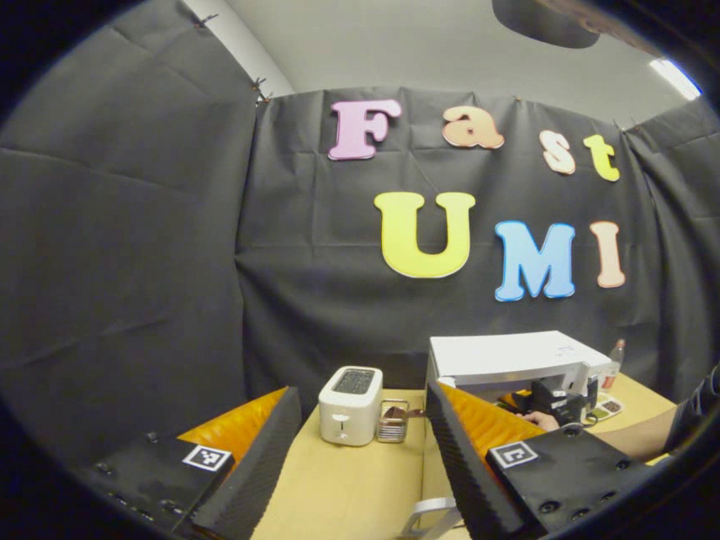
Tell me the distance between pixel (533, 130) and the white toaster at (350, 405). 1317 millimeters or so.
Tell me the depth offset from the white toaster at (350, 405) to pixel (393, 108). Something like 418 millimeters.
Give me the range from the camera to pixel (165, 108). 449 millimeters from the camera.
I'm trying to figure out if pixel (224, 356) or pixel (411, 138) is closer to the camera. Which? Pixel (224, 356) sits closer.
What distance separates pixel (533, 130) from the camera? Looks like 830 millimeters.
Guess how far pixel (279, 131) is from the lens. Its depth is about 948 millimeters.
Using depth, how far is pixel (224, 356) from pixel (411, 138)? That's roughly 1124 millimeters.
